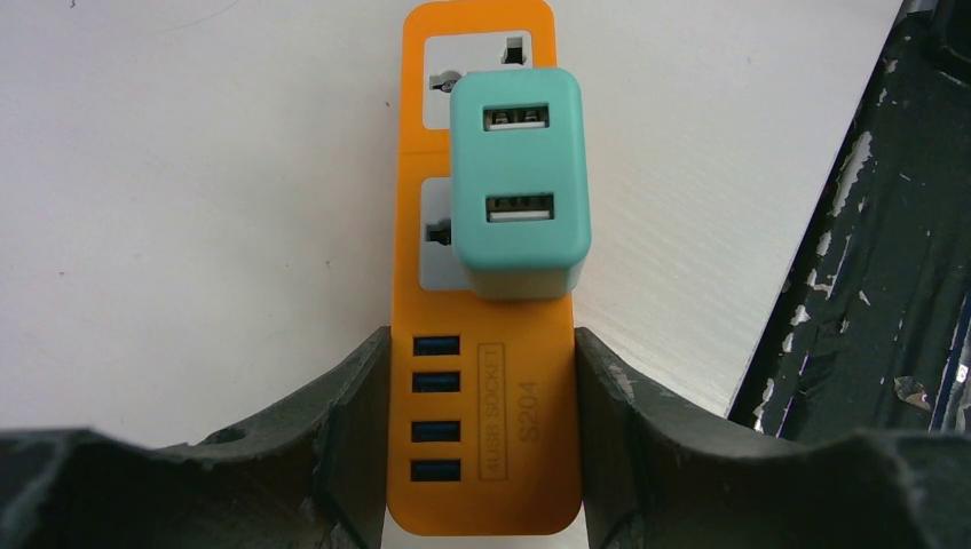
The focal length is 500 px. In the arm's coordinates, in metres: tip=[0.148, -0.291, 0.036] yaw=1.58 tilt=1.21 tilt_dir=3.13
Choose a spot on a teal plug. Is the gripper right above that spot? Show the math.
Teal plug: at (518, 176)
Where the gripper would land: (486, 338)
Error right in the picture ~ 0.002 m
Error up in the picture ~ 0.016 m
Picture right, in the arm's axes = (cos(yaw), sin(yaw)) = (cos(1.58), sin(1.58)) = (-0.009, 1.000)
Picture up, in the arm's axes = (-sin(yaw), cos(yaw)) = (-1.000, -0.009)
Move = error right * picture right + error up * picture up = 0.002 * (-0.009, 1.000) + 0.016 * (-1.000, -0.009) = (-0.016, 0.002) m
Target = tip + move = (0.148, -0.291) + (-0.016, 0.002) = (0.132, -0.289) m
Length of the move = sqrt((-0.016)**2 + 0.002**2) = 0.016 m
Lined up (within 0.02 m)? 0.016 < 0.02, so yes
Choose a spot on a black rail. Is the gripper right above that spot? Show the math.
Black rail: at (894, 229)
Where the gripper would land: (486, 338)
Error right in the picture ~ 0.169 m
Error up in the picture ~ 0.051 m
Picture right, in the arm's axes = (cos(yaw), sin(yaw)) = (cos(1.58), sin(1.58)) = (-0.009, 1.000)
Picture up, in the arm's axes = (-sin(yaw), cos(yaw)) = (-1.000, -0.009)
Move = error right * picture right + error up * picture up = 0.169 * (-0.009, 1.000) + 0.051 * (-1.000, -0.009) = (-0.053, 0.169) m
Target = tip + move = (0.148, -0.291) + (-0.053, 0.169) = (0.095, -0.122) m
Length of the move = sqrt((-0.053)**2 + 0.169**2) = 0.177 m
Lined up (within 0.02 m)? 0.177 >= 0.02, so no
